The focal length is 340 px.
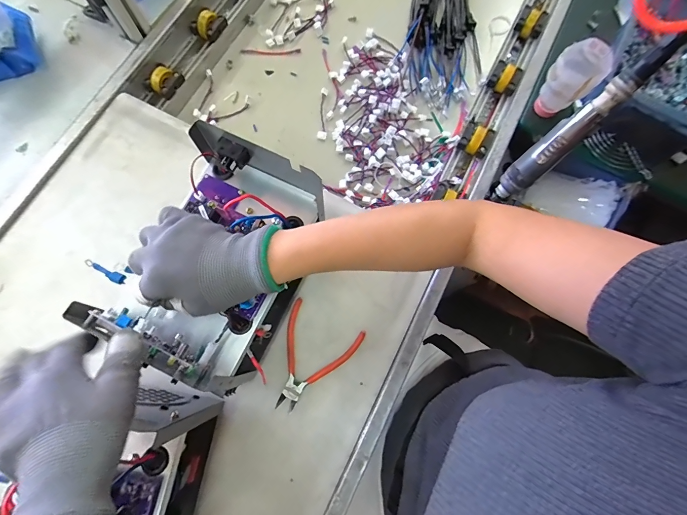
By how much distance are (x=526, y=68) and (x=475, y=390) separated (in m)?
0.573

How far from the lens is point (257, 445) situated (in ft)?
1.457

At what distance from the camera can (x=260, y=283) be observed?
0.290m

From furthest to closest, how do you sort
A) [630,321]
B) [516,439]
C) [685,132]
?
[685,132]
[516,439]
[630,321]

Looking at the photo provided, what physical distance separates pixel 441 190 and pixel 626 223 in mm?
381

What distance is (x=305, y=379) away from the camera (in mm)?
465

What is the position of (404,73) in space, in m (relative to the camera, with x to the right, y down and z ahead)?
(0.121, -0.368, 0.674)

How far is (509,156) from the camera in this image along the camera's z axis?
59.0 centimetres

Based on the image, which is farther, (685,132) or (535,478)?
(685,132)

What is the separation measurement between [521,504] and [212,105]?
0.711 m

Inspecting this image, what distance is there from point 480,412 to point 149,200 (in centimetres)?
52.3

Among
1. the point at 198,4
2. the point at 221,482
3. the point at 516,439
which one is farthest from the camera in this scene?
the point at 198,4

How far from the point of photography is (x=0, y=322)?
0.478m

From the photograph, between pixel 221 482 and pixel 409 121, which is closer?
pixel 221 482

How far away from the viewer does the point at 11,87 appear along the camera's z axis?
22.37 inches

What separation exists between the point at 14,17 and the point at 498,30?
2.896ft

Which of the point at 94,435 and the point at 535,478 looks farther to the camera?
the point at 94,435

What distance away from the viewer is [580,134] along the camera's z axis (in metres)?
0.416

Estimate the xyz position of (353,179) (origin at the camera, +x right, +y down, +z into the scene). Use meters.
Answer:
(0.019, -0.143, 0.616)

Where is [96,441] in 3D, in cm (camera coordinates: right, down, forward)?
(-16.4, 12.2, 22.4)

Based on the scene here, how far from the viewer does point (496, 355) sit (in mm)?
520

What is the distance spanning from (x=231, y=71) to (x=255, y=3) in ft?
0.528

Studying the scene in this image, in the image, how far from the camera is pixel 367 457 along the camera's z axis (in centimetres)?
43.7
